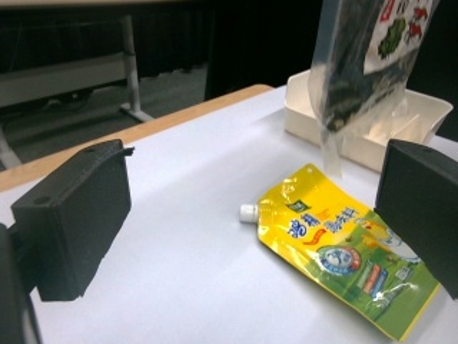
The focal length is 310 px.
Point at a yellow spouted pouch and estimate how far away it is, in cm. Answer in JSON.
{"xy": [322, 230], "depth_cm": 34.3}
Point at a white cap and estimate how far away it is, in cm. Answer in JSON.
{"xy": [248, 211], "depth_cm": 35.4}
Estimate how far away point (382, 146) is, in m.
0.442
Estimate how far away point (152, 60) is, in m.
2.547
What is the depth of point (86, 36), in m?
1.941
